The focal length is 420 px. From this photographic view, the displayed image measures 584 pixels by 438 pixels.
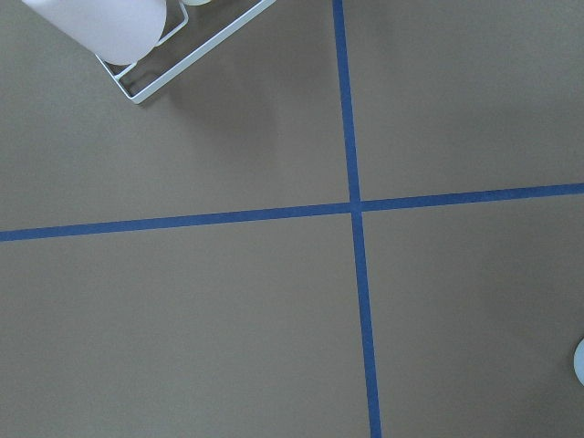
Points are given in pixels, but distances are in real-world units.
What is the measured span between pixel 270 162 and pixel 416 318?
0.199 metres

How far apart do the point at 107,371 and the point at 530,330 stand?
1.304ft

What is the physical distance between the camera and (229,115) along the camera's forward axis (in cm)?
41.3

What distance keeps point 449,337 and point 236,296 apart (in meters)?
0.200

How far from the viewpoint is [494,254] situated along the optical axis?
0.390m

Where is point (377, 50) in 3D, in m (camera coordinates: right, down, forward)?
(0.081, -0.164, 0.407)

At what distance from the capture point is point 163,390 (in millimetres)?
403

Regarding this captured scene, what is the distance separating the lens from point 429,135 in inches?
15.71

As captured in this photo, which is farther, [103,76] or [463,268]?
[103,76]

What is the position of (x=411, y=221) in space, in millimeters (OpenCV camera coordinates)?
(111, 0, 396)

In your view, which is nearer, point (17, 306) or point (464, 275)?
point (464, 275)

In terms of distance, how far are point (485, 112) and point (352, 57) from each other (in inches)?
5.35

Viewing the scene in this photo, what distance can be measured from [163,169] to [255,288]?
5.77 inches

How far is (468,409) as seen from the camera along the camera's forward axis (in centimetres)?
38.4

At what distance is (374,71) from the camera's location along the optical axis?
15.98 inches

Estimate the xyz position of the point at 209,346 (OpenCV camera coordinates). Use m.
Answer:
(-0.079, 0.118, 0.403)

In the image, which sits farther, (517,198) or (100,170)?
(100,170)

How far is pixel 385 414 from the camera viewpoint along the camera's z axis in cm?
38.9

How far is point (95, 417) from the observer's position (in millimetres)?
407

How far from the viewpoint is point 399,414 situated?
0.388 metres

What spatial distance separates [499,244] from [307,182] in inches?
7.33
